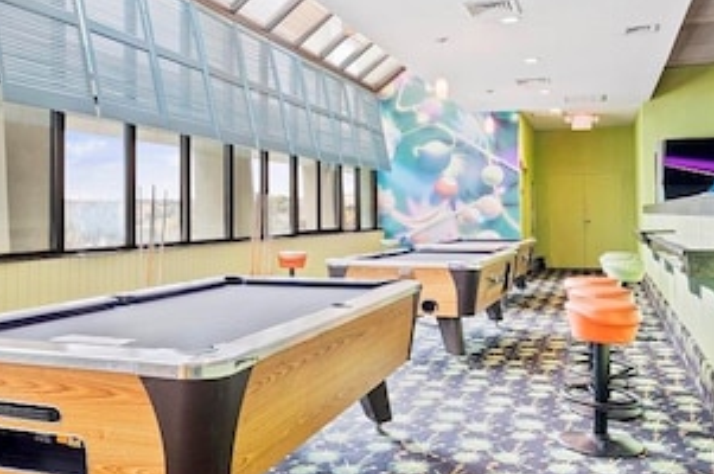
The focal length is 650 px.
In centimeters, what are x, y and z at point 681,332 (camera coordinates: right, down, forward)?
(253, 74, 517)

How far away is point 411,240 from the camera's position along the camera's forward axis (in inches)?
427

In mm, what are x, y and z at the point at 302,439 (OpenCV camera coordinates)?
(-178, 648, 2116)

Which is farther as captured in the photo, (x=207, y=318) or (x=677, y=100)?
(x=677, y=100)

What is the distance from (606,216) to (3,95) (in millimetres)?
11246

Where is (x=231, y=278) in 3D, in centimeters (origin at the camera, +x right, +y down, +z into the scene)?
(-74, 24, 380)

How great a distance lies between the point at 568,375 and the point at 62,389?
12.0ft

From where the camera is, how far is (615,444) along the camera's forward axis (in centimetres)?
314

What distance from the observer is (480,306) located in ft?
16.2

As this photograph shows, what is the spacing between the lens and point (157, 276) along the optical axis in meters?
5.50

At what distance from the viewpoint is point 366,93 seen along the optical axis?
10967 mm

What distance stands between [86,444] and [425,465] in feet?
5.62

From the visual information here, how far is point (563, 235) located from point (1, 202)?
10760 millimetres

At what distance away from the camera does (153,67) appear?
5673 millimetres

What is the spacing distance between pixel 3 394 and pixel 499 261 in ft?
14.4

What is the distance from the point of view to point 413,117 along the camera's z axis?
11098 millimetres

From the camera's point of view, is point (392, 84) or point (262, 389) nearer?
point (262, 389)

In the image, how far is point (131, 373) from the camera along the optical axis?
161 cm

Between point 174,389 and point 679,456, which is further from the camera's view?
point 679,456

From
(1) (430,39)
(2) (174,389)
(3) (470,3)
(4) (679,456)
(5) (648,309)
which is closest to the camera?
(2) (174,389)

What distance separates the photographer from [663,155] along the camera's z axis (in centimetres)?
921

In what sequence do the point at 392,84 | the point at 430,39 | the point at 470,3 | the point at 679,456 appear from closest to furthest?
the point at 679,456 < the point at 470,3 < the point at 430,39 < the point at 392,84

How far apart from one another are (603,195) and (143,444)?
12.6 metres
